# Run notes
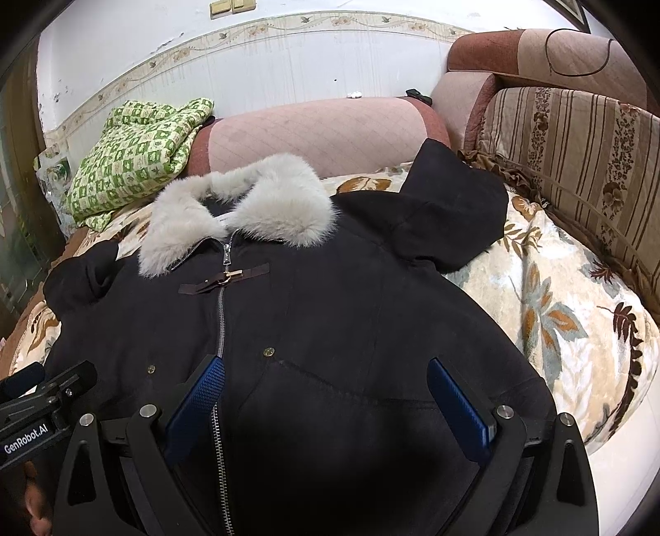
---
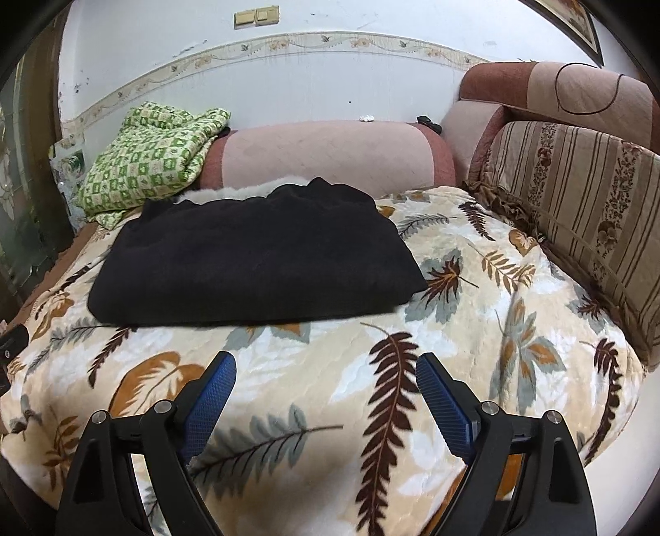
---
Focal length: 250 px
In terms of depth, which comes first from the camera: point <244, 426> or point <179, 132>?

Point <244, 426> is nearer.

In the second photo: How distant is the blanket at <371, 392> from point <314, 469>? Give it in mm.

94 mm

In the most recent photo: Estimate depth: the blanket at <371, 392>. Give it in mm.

Its depth is about 229 mm.

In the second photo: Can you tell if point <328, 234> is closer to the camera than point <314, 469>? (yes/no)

no

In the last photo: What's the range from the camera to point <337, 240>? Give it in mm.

303 mm from the camera.

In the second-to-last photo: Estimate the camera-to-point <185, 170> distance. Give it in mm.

Estimated at 607 mm.

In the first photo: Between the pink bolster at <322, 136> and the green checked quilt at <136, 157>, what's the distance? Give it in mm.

About 513 mm.

